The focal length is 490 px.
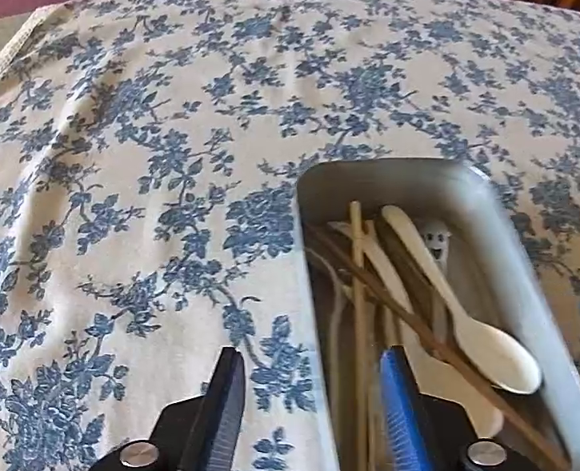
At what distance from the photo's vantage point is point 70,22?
0.567 meters

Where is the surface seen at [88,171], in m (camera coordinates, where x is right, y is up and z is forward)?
(-0.162, 0.051, 0.369)

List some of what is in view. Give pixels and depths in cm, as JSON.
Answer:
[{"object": "tablecloth", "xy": [156, 175], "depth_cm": 36.5}, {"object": "grey metal tray", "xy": [516, 255], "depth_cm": 25.4}]

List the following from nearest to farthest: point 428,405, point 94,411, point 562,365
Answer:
point 428,405
point 562,365
point 94,411

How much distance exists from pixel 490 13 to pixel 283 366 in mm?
601

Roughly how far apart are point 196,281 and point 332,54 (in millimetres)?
312

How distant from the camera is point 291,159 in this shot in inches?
14.94

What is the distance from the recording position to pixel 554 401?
0.215 meters

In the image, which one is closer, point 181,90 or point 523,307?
point 523,307

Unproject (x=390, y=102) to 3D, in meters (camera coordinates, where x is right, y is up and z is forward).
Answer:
(0.092, 0.123, 0.437)

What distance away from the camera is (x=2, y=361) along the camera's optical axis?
256mm

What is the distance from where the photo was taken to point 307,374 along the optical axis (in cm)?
26.1

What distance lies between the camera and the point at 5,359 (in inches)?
10.14

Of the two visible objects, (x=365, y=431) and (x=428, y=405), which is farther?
(x=365, y=431)

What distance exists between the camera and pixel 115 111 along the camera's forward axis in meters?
0.426

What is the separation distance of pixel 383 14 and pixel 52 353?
540 millimetres

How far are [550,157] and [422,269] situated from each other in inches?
8.02

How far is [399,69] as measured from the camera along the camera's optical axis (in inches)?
18.95
